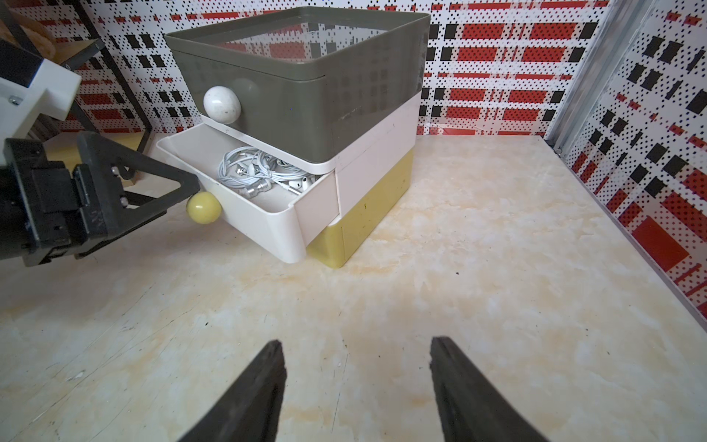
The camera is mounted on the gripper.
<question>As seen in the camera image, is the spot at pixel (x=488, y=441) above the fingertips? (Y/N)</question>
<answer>N</answer>
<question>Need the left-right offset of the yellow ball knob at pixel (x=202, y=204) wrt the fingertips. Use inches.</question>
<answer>5.6 inches to the left</answer>
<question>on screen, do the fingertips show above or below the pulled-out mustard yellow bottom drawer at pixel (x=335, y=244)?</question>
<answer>Below</answer>
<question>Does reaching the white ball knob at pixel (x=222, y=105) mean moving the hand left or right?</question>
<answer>Left</answer>
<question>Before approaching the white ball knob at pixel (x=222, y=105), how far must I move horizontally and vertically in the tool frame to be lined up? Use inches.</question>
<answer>4.6 inches to the left, 2.9 inches up</answer>
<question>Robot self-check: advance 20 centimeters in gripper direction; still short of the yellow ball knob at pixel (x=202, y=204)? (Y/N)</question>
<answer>N</answer>
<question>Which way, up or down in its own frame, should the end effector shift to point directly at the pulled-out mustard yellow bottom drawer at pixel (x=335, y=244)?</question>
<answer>Down</answer>
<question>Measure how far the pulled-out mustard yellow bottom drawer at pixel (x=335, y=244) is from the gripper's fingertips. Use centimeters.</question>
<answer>Approximately 18.5 centimeters</answer>
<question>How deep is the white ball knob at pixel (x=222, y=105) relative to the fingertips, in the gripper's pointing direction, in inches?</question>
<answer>Approximately 6.5 inches</answer>
